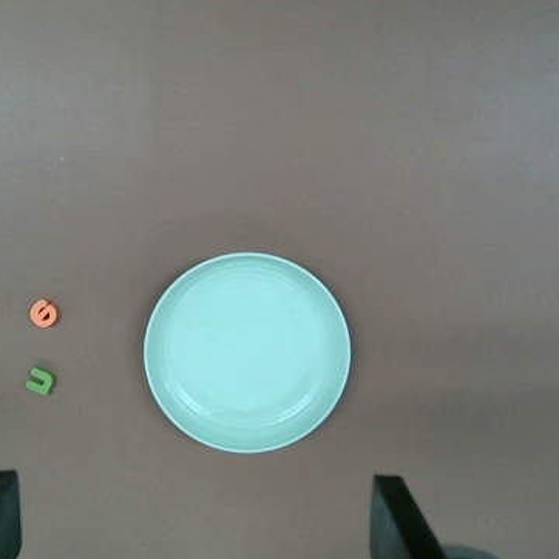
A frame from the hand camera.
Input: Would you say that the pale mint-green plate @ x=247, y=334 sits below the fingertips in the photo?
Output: no
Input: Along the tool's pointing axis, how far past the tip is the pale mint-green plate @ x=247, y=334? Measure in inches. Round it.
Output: approximately 17in
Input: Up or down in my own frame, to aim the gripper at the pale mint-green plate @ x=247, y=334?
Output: down
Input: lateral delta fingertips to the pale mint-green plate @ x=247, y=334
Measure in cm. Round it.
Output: 2cm right
